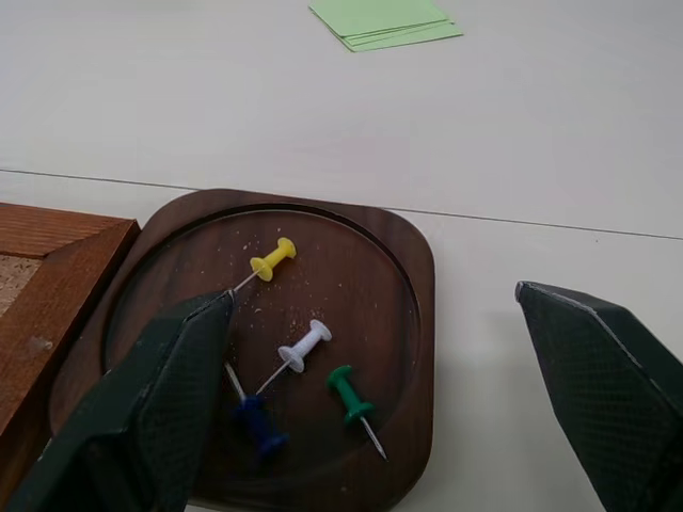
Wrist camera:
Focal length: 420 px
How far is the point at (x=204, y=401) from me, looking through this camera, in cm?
8.2 cm
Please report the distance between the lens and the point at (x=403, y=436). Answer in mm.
95 mm
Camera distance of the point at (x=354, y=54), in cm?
23.8 cm
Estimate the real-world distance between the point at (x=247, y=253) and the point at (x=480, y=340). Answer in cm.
7.5 cm
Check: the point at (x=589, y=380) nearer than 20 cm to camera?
yes
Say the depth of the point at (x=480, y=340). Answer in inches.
4.9 in
